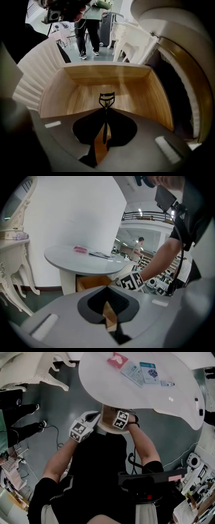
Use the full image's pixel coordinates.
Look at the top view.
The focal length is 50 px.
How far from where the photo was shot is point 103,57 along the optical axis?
1195mm

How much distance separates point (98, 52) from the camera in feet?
3.931

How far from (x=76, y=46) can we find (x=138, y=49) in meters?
2.008

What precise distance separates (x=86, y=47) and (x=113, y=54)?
98.4cm

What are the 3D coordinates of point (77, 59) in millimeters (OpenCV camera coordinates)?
(-736, -639, 1075)

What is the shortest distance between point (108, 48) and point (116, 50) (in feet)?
3.740

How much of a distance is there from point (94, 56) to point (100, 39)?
81.1cm

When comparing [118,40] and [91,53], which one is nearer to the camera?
[118,40]

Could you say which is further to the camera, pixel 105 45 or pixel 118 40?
pixel 105 45

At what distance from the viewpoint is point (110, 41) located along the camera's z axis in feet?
4.290

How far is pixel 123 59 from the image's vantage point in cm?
103.6

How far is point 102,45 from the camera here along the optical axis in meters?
1.496

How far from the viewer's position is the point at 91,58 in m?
1.130

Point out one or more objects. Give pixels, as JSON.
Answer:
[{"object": "black metal eyelash curler", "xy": [106, 101]}]

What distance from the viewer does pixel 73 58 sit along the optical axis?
3.589 feet

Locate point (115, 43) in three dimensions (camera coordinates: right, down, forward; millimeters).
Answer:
(191, -990, 1015)

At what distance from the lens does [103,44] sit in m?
1.487

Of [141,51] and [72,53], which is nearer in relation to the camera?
[141,51]
